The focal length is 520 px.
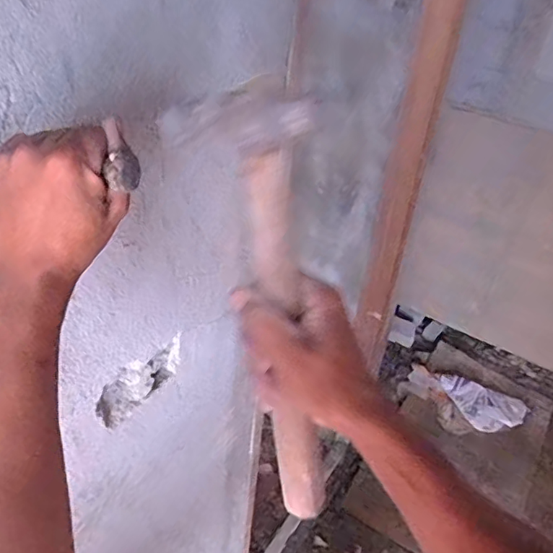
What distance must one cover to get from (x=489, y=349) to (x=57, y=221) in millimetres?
2766

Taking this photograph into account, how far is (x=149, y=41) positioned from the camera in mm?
506

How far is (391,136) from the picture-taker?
1663 millimetres

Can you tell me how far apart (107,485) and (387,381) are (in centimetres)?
191.3

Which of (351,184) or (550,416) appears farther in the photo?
(550,416)

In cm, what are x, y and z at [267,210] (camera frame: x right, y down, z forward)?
(-0.6, -4.1, 32.5)

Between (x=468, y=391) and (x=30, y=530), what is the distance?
249.1cm

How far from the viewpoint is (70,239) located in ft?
1.078

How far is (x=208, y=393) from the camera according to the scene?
0.855 m

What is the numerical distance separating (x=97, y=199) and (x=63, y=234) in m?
0.030

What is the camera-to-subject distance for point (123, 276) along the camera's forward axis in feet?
1.962

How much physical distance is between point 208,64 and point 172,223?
186 millimetres

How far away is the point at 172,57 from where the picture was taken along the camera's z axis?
0.537 m

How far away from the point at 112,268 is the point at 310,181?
4.200ft

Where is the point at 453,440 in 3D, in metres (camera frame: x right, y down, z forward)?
(0.799, 0.737, 2.366)

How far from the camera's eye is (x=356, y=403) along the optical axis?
34.8 cm

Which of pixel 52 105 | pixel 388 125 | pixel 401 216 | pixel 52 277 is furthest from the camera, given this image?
pixel 401 216

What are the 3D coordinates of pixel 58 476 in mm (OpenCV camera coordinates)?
(-128, 118, 309)

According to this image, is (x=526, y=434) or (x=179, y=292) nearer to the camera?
(x=179, y=292)

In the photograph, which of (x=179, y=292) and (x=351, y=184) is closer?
(x=179, y=292)

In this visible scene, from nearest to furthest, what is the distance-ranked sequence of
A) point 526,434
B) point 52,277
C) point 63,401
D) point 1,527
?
point 1,527
point 52,277
point 63,401
point 526,434

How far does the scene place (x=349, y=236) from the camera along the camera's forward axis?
1.921m

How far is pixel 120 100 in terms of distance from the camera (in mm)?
500
